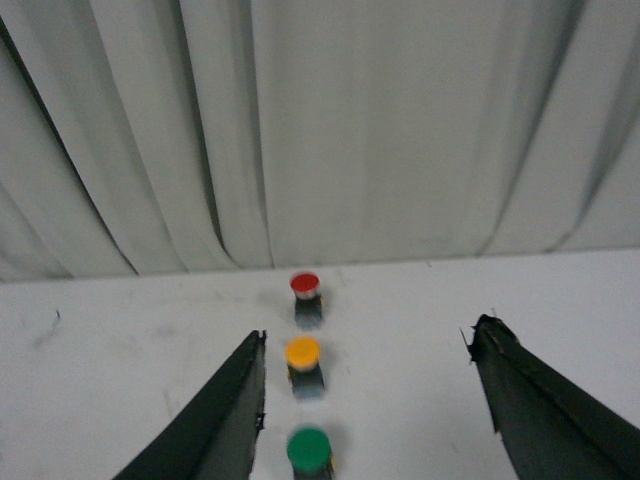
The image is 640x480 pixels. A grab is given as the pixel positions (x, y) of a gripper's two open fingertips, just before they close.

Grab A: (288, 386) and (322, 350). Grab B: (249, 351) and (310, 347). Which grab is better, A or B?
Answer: A

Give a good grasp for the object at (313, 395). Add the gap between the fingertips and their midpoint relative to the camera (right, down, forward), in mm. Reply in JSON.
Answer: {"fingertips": [[278, 371], [330, 362]], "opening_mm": 58, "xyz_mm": [-19, 136, 442]}

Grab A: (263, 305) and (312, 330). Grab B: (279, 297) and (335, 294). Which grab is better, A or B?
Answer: B

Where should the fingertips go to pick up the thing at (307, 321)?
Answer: [[284, 299], [328, 297]]

